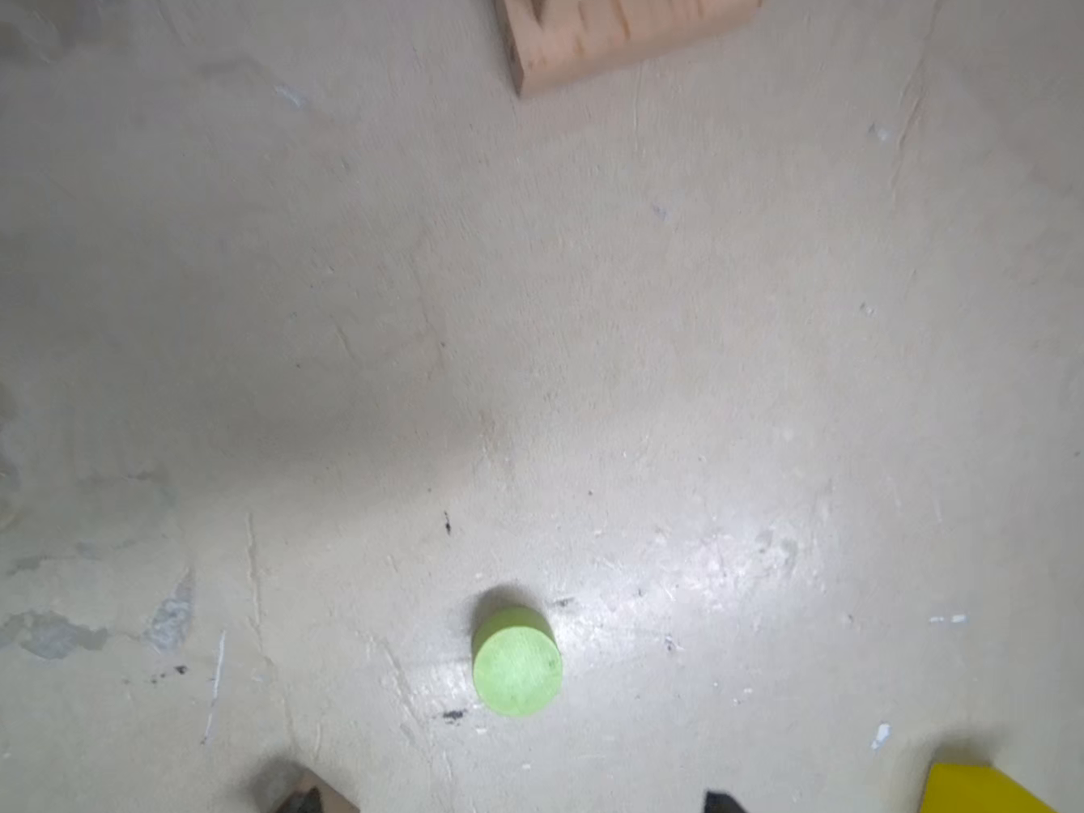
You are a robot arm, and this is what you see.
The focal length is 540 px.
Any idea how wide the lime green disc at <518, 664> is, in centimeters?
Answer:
2.9
